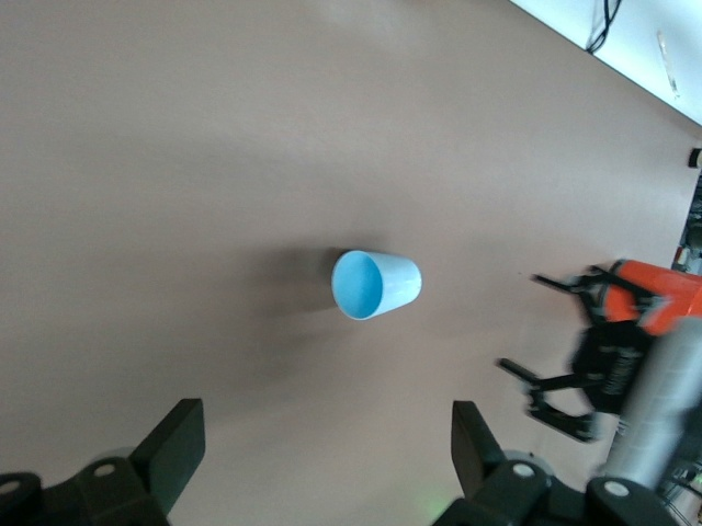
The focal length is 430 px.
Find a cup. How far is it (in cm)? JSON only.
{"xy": [374, 284], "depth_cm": 43.1}
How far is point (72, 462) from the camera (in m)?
0.36
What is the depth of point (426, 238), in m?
0.57
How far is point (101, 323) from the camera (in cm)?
34.9
